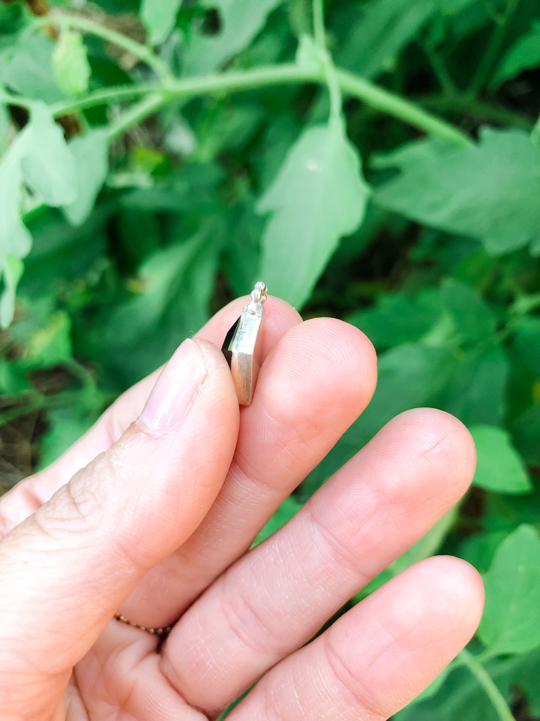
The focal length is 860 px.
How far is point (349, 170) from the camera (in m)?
0.30
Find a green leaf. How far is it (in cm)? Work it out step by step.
Position in the image: (310, 210)
Edges: (281, 296), (339, 122)
Span in pixels = √((339 − 281)² + (296 − 122)²) = 183 px
Physical span ≈ 6.5 cm
Distance = focal length × physical span ÷ span in pixels = 860 × 6.5 ÷ 183 = 30.5 cm
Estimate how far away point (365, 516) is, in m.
0.27
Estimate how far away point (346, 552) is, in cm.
27.6
